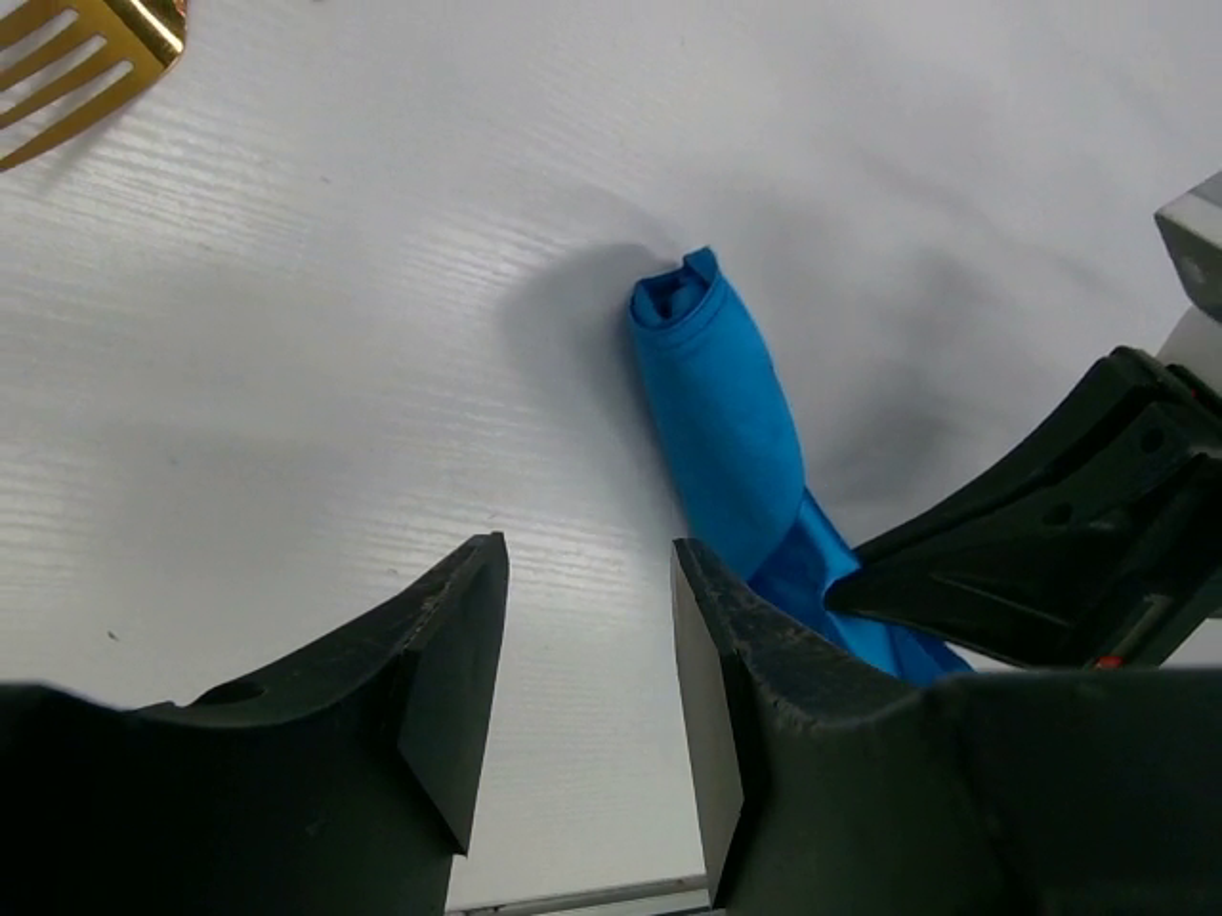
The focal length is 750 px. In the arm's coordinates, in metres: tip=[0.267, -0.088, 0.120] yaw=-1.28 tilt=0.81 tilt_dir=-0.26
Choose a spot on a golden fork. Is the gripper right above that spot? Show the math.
Golden fork: at (142, 33)
Where the gripper would land: (434, 452)
Offset right in the image: about -0.069 m
Offset up in the image: about 0.116 m
Image right, in the arm's axes = (cos(yaw), sin(yaw)) = (cos(-1.28), sin(-1.28)) = (0.287, -0.958)
Image up, in the arm's axes = (-sin(yaw), cos(yaw)) = (0.958, 0.287)
Move = offset right * image right + offset up * image up = -0.069 * (0.287, -0.958) + 0.116 * (0.958, 0.287) = (0.091, 0.099) m
Goal = tip + move = (0.267, -0.088) + (0.091, 0.099) = (0.358, 0.011) m
Length of the move = sqrt(0.091^2 + 0.099^2) = 0.134 m
Lined up (within 0.02 m)? 0.134 >= 0.02, so no
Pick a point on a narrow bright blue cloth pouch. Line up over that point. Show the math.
Narrow bright blue cloth pouch: at (722, 418)
Where the gripper would land: (434, 452)
Offset right in the image: about 0.083 m
Offset up in the image: about 0.011 m
Image right, in the arm's axes = (cos(yaw), sin(yaw)) = (cos(-1.28), sin(-1.28)) = (0.287, -0.958)
Image up, in the arm's axes = (-sin(yaw), cos(yaw)) = (0.958, 0.287)
Move = offset right * image right + offset up * image up = 0.083 * (0.287, -0.958) + 0.011 * (0.958, 0.287) = (0.034, -0.076) m
Goal = tip + move = (0.267, -0.088) + (0.034, -0.076) = (0.301, -0.164) m
Length of the move = sqrt(0.034^2 + (-0.076)^2) = 0.083 m
Already lined up (within 0.02 m)? 0.083 >= 0.02, so no
